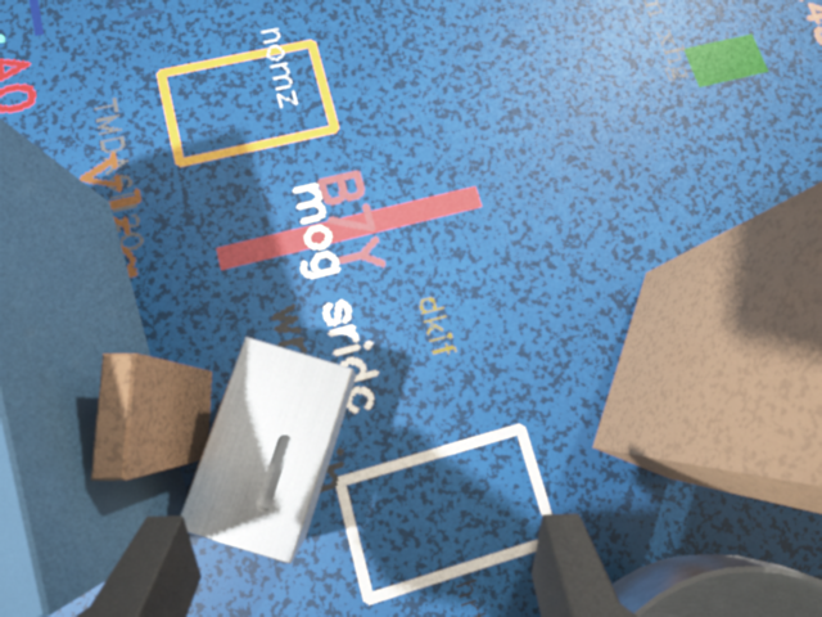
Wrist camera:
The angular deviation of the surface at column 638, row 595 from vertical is 2°.
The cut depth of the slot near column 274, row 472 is 0.2 inches.
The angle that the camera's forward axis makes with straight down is 12°.
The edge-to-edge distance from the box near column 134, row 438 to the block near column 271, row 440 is 0.3 inches.
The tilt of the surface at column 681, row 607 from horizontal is 39°.
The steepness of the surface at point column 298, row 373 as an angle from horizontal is 0°.
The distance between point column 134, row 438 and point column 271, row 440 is 1.7 inches.
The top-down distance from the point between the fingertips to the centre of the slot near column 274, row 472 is 1.3 inches.
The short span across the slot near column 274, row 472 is 0.2 inches.
